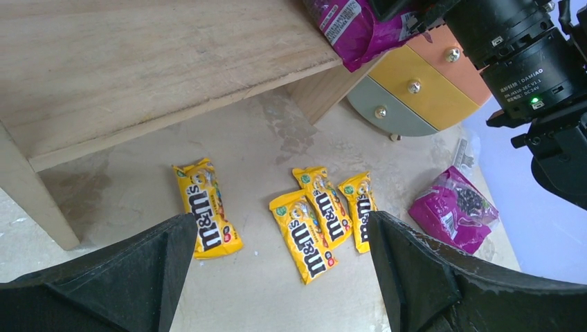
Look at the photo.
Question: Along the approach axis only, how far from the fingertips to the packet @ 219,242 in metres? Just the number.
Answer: 0.095

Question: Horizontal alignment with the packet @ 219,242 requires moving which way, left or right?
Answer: left

